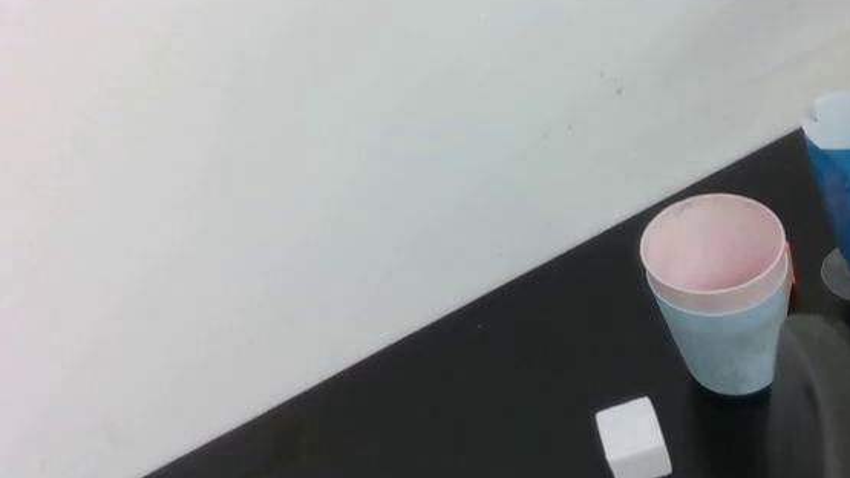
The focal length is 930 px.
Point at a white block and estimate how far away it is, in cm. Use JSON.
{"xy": [631, 435], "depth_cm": 54.1}
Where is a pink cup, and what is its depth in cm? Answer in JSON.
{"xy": [712, 250], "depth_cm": 56.8}
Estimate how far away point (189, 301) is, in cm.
62.1
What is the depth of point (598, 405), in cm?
60.1
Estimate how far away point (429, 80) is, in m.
0.614
